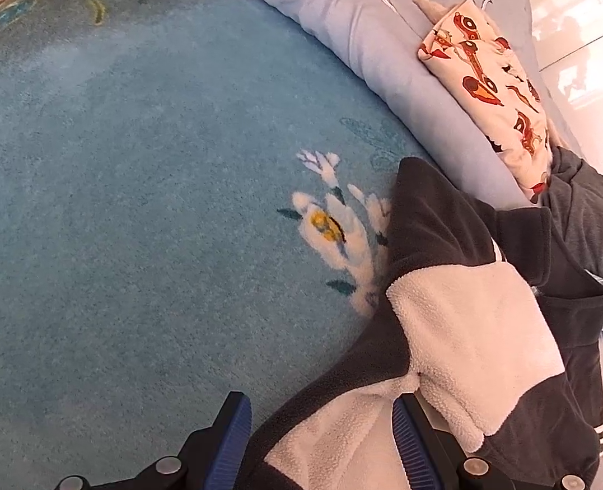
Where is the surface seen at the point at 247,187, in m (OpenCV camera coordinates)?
(-0.031, -0.034, 0.199)

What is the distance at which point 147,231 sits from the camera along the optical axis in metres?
0.158

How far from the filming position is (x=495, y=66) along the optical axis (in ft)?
1.124

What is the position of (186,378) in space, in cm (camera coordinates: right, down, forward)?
(-5.3, 5.8, 14.0)

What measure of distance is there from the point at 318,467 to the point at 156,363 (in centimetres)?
8.8

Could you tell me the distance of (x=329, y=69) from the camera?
28.7 centimetres

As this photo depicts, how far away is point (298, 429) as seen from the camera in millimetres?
133

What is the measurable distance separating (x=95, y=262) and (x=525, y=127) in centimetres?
41.8

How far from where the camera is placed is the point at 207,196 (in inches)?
7.20

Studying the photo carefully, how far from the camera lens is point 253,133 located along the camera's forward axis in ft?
0.711

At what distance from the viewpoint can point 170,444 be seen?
0.124m

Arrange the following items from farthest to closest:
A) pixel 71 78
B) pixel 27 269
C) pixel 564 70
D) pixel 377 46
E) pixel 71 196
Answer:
pixel 564 70 → pixel 377 46 → pixel 71 78 → pixel 71 196 → pixel 27 269

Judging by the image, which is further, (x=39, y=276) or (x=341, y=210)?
(x=341, y=210)

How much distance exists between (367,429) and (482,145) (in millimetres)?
277

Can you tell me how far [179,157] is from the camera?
183 millimetres

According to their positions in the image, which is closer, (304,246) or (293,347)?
(293,347)

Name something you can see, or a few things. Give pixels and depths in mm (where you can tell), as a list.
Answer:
- plush floral blanket (61,222): 137 mm
- fleece garment (468,328)

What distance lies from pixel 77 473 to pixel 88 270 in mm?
91
